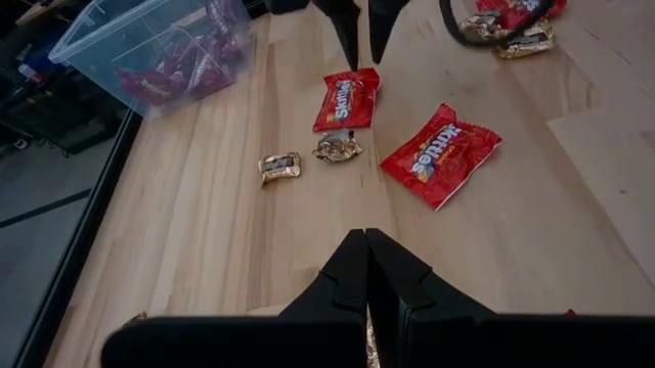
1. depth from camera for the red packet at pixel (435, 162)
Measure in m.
approx. 0.276 metres
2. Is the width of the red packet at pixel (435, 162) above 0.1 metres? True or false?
false
